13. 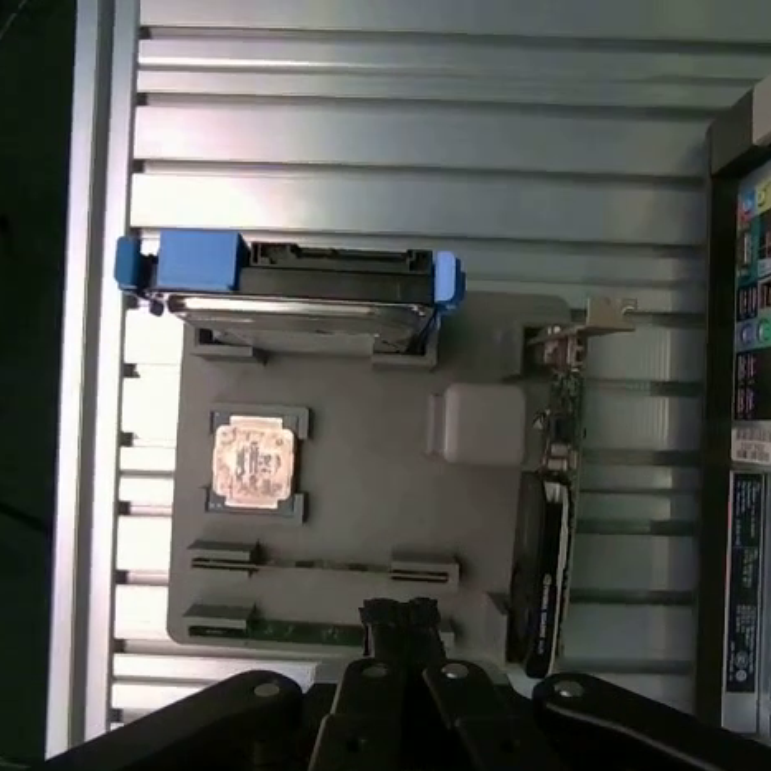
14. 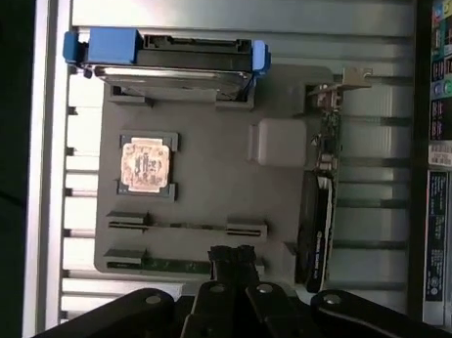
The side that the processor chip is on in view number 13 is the left.
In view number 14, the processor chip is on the left.
